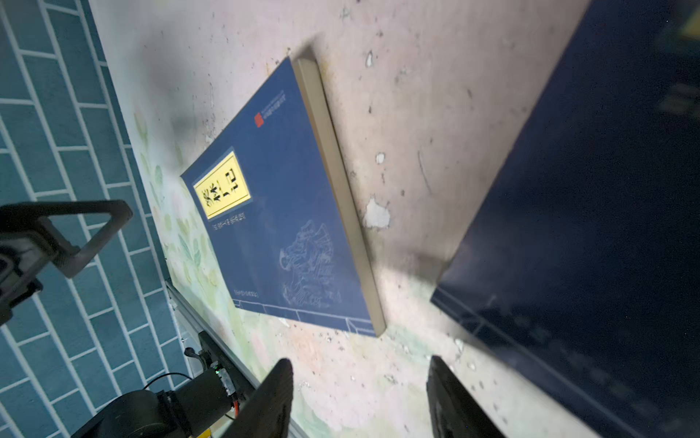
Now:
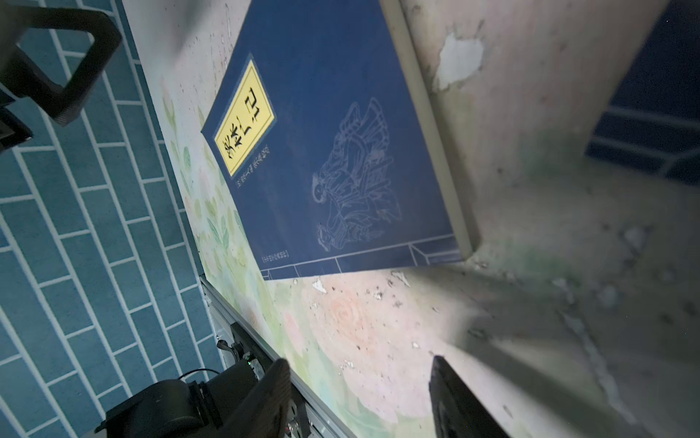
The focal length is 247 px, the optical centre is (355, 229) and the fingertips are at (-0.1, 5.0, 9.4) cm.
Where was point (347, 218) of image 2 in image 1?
[305, 287]
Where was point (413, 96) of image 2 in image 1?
[348, 233]
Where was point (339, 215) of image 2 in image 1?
[299, 283]
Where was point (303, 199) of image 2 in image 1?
[272, 261]
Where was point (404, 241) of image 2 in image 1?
[343, 315]
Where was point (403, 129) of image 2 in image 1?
[342, 251]
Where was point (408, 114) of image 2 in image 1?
[345, 244]
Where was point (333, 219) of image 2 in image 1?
[295, 285]
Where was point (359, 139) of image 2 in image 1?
[314, 243]
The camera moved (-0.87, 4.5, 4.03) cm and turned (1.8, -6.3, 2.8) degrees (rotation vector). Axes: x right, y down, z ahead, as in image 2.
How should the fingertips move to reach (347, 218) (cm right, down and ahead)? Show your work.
Same point in image 1: (305, 287)
Lens distortion: small
Without the rotation = (305, 287) rotated by (-1.8, 6.3, -2.8) degrees = (336, 296)
Parallax in y = 296 - 218 = 78 px
Pixels from centre = 296 - 229 = 67 px
Depth = (focal length × move down - pixels from centre × move ahead) / parallax = (247 × 4.5 - 67 × 4.03) / 78 = (1111.5 - 270.01) / 78 = 841.49 / 78 = 10.8 cm
Right of the camera = (x - centre x) × depth / focal length = (347 - 355) × 10.8 / 247 = -0.3 cm
Down from the camera = (y - centre y) × depth / focal length = (218 - 229) × 10.8 / 247 = -0.5 cm
From the fingertips = (right, down, depth) - fingertips = (-0.3, -0.5, 10.8) - (-0.1, 5.0, 9.4) = (-0.2, -5.5, 1.4) cm
Between the fingers? no
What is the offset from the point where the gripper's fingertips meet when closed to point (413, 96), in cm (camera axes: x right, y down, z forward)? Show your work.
Same point in image 1: (348, 233)
Lens distortion: small
Without the rotation = (348, 233) rotated by (-1.8, 6.3, -2.8) degrees = (376, 240)
Parallax in y = 240 - 96 = 144 px
Pixels from centre = 240 - 229 = 11 px
Depth = (focal length × move down - pixels from centre × move ahead) / parallax = (247 × 4.5 - 11 × 4.03) / 144 = (1111.5 - 44.33) / 144 = 1067.17 / 144 = 7.4 cm
Right of the camera ≈ 1.7 cm
Down from the camera ≈ -3.7 cm
From the fingertips = (right, down, depth) - fingertips = (1.7, -3.7, 7.4) - (-0.1, 5.0, 9.4) = (1.8, -8.7, -2.0) cm
Between the fingers? no
